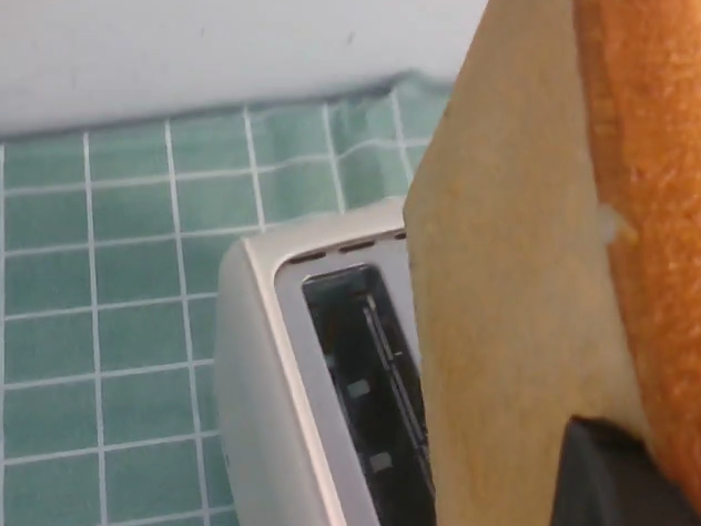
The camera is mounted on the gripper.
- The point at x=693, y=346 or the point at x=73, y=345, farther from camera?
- the point at x=73, y=345
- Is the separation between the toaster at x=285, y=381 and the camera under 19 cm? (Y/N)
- N
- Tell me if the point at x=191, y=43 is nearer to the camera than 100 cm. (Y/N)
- Y
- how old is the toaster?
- Can't tell from a photo.
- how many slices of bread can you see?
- There's one slice of bread in view.
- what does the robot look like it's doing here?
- It looks like it's handling a slice of bread at the toaster, either putting it in or taking it out.
